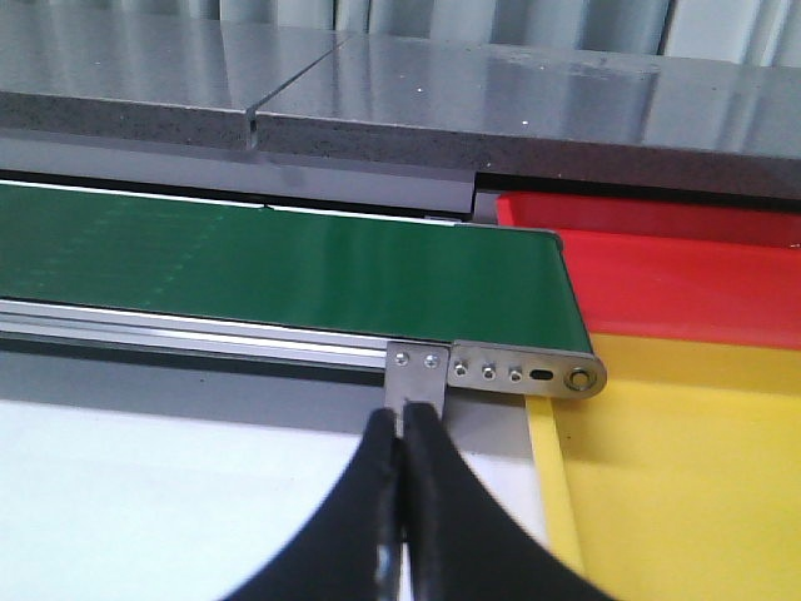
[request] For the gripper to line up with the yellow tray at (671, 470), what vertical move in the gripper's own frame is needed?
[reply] Down by 14.3 cm.
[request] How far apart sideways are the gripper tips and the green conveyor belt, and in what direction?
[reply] Left by 8.6 cm.
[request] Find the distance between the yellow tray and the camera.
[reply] 34.0 cm.
